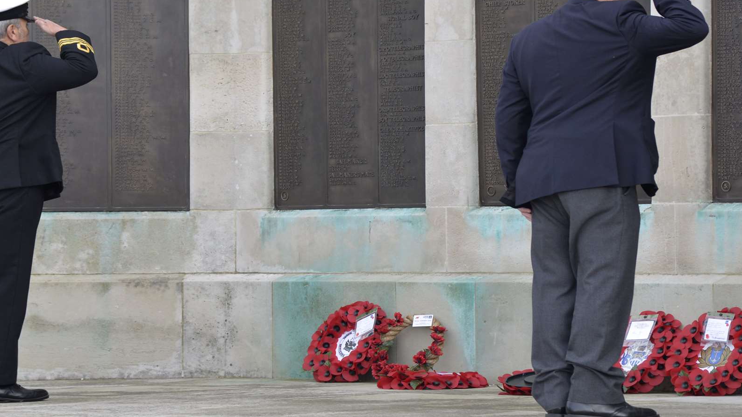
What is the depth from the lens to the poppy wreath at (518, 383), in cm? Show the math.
Opposite edges: (498, 380), (534, 380)
Actual size across the line of sight ≈ 19.4 cm
Size in pixels = 534 - 498 = 36 px
Focal length ≈ 2460 px
Depth = focal length * actual size / size in pixels = 2460 * 19.4 / 36 = 1325.7 cm
